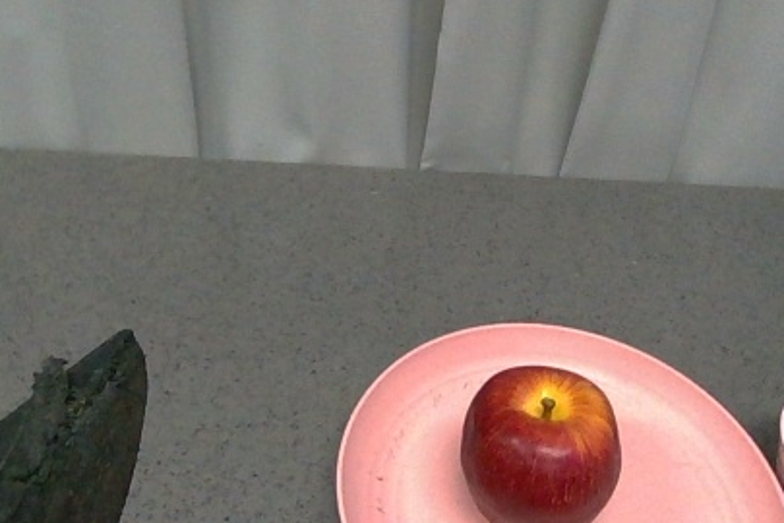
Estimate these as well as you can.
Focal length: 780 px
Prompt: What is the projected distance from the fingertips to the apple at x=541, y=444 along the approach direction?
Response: approximately 172 mm

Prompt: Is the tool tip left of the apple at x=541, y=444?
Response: yes

